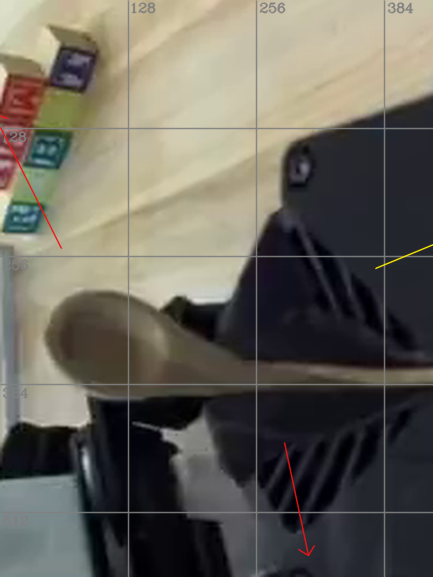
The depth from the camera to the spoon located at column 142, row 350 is 20.1 centimeters.
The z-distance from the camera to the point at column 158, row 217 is 51.7 centimeters.
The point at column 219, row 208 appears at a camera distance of 47.0 centimeters.
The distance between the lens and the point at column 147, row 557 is 36.7 centimeters.
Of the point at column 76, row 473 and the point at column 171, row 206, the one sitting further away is the point at column 171, row 206.
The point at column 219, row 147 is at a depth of 47.2 centimeters.
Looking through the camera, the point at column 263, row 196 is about 44.2 centimeters away.
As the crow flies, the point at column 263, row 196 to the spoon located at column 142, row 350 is 25.2 centimeters.
